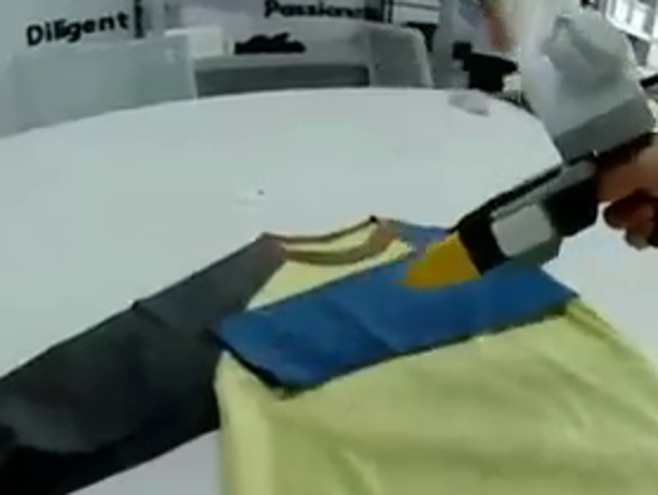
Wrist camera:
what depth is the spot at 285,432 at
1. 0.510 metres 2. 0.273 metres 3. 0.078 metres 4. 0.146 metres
2

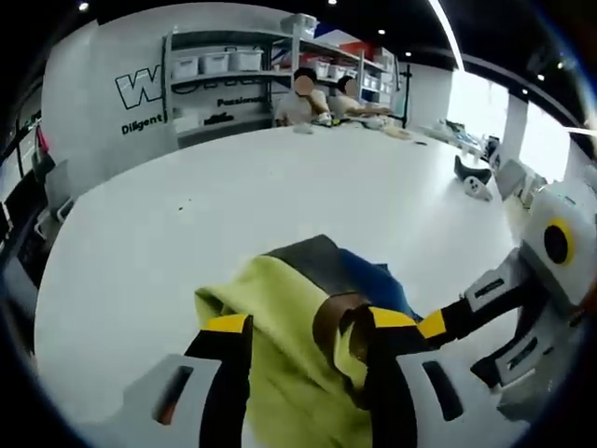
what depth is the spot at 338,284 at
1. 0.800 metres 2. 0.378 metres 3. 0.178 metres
3

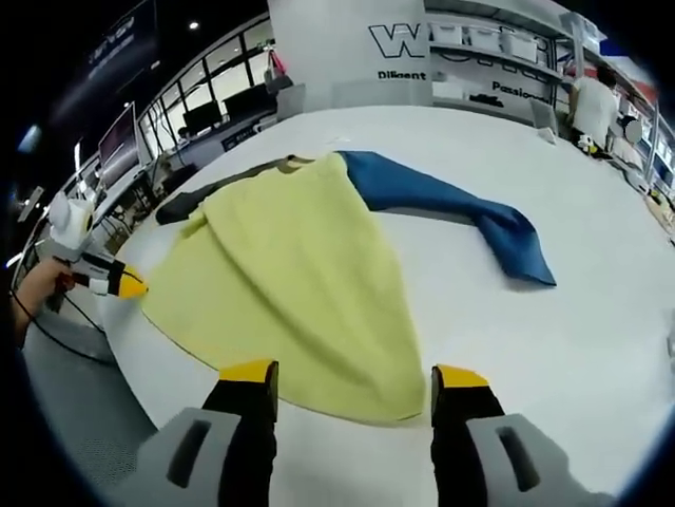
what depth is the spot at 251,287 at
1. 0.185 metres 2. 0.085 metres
1

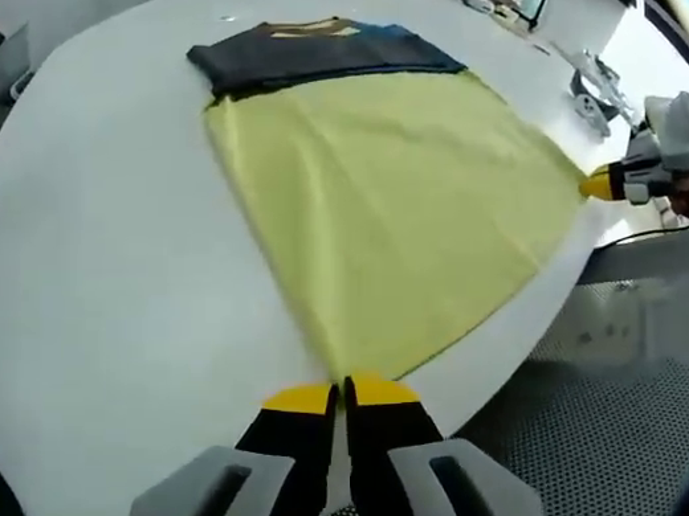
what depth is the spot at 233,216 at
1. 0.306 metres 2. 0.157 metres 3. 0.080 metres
2

